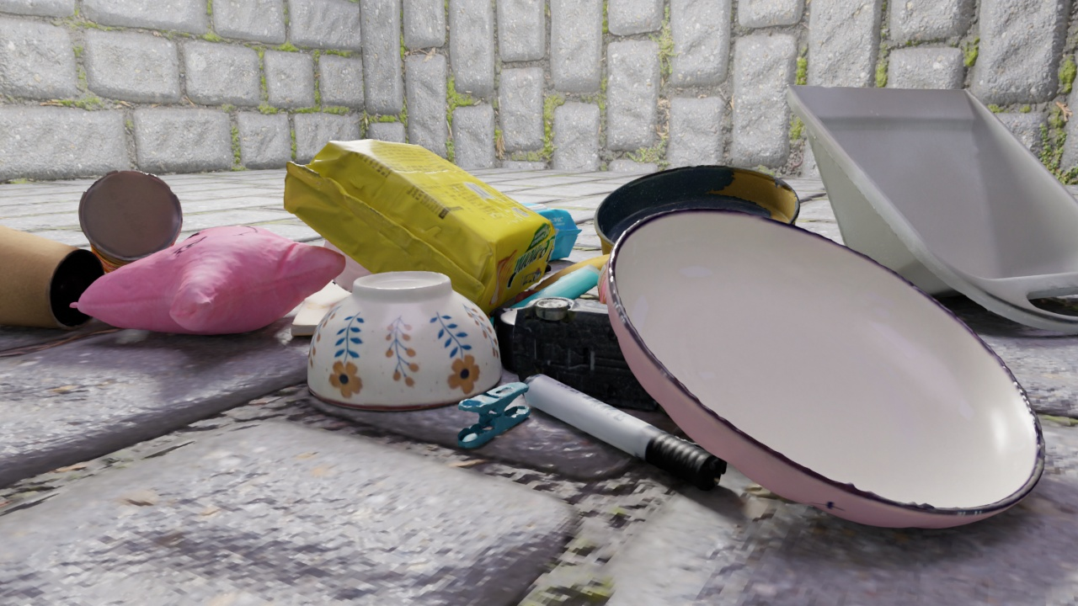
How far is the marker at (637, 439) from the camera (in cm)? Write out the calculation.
Opposite edges: (525, 382), (720, 477)
Physical size parallel to the image plane ≈ 10.3 cm
Apparent size = √((720 - 525)² + (477 - 382)²) = 217 px
Focal length ≈ 770 px
Depth = focal length · physical size / apparent size = 770 · 10.3 / 217 = 36.5 cm
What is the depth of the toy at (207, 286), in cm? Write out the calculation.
Opposite edges: (87, 288), (339, 274)
Physical size parallel to the image plane ≈ 17.9 cm
Apparent size = √((339 - 87)² + (288 - 274)²) = 252 px
Depth = focal length · physical size / apparent size = 770 · 17.9 / 252 = 54.7 cm
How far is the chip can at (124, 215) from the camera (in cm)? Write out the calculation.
Opposite edges: (83, 234), (176, 195)
Physical size parallel to the image plane ≈ 8.6 cm
Apparent size = √((176 - 83)² + (234 - 195)²) = 101 px
Depth = focal length · physical size / apparent size = 770 · 8.6 / 101 = 65.6 cm
